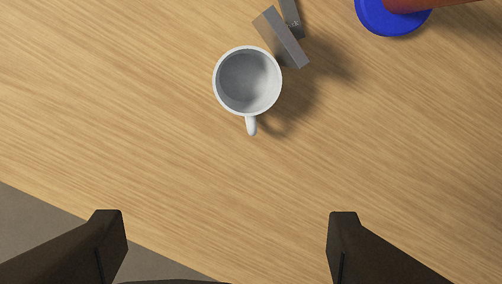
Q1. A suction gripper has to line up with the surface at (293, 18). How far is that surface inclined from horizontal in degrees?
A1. about 0 deg

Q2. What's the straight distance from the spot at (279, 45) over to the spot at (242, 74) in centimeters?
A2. about 7.9 centimeters

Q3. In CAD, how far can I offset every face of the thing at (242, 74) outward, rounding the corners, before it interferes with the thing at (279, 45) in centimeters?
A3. about 1.0 centimeters

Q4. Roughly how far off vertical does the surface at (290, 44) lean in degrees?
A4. about 90 deg

